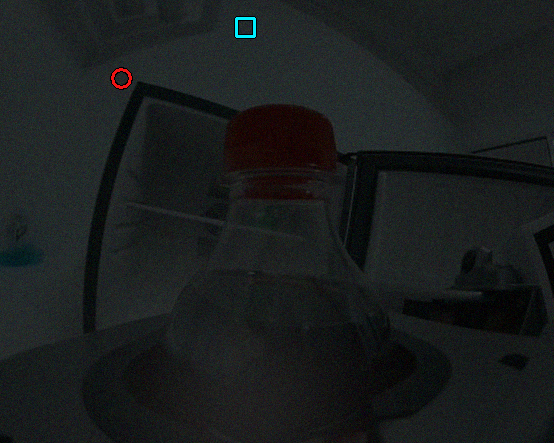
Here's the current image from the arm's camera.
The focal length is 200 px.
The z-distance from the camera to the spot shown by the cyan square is seventy-nine centimetres.
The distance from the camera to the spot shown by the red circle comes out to fifty-eight centimetres.
